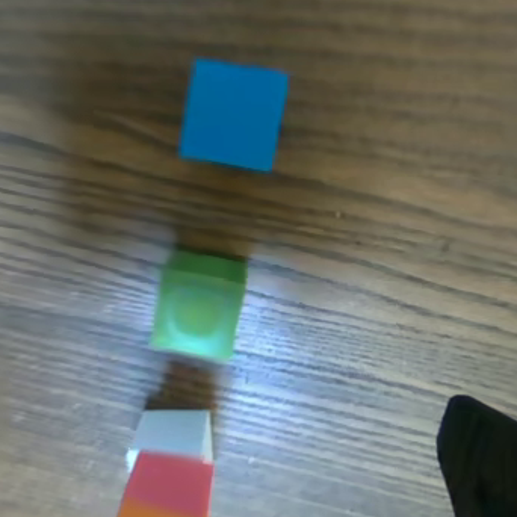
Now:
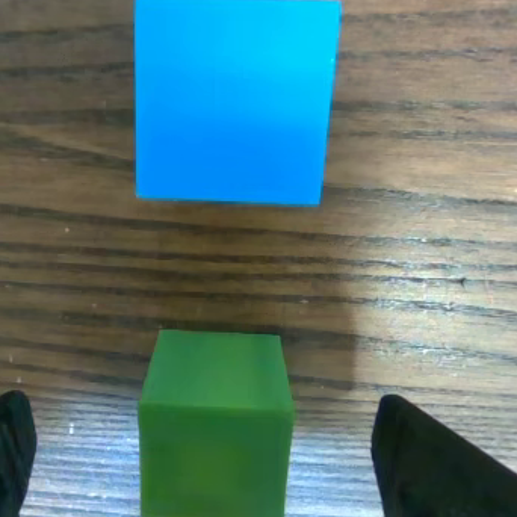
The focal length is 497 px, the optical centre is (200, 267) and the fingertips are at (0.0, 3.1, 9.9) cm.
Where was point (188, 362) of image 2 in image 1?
[190, 262]
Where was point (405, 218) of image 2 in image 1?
[328, 199]
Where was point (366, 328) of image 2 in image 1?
[299, 266]
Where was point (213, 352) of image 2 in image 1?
[205, 261]
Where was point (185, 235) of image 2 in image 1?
[199, 191]
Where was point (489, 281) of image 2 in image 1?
[374, 245]
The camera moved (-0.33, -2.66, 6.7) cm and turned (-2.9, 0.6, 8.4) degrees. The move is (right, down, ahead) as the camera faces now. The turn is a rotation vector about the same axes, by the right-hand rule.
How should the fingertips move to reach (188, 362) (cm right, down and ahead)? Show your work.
Match in image 1: (190, 262)
Lens distortion: small
Corrected for the turn = (190, 262) rotated by (2.9, -0.6, -8.4) degrees = (182, 239)
Disparity in y = 239 - 362 = -123 px
Pixels from centre = 239 - 267 = -28 px
Depth = (focal length * move down - pixels from centre * move ahead) / disparity = (497 * (-2.66) - (-28) * 6.7) / (-123) = (-1322.02 - (-187.6)) / (-123) = -1134.42 / (-123) = 9.2 cm
Right of the camera = (x - centre x) * depth / focal length = (188 - 200) * 9.2 / 497 = -0.2 cm
Down from the camera = (y - centre y) * depth / focal length = (362 - 267) * 9.2 / 497 = 1.8 cm
Offset = (right, down, depth) - fingertips = (-0.2, 1.8, 9.2) - (0.0, 3.1, 9.9) = (-0.2, -1.3, -0.7) cm
If I closed now, would that point be between the fingertips? maybe
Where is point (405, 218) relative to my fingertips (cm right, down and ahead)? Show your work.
Match in image 1: (328, 199)
Lens distortion: small
Corrected for the turn = (328, 199) rotated by (2.9, -0.6, -8.4) degrees = (310, 156)
Disparity in x = 310 - 405 = -95 px
Pixels from centre = 310 - 200 = 110 px
Depth = (focal length * move right - pixels from centre * move ahead) / disparity = (497 * (-0.33) - 110 * 6.7) / (-95) = (-164.01 - 737) / (-95) = -901.01 / (-95) = 9.5 cm
Right of the camera = (x - centre x) * depth / focal length = (405 - 200) * 9.5 / 497 = 3.9 cm
Down from the camera = (y - centre y) * depth / focal length = (218 - 267) * 9.5 / 497 = -0.9 cm
Offset = (right, down, depth) - fingertips = (3.9, -0.9, 9.5) - (0.0, 3.1, 9.9) = (3.9, -4.0, -0.4) cm
If I closed now, would that point be between the fingertips? no
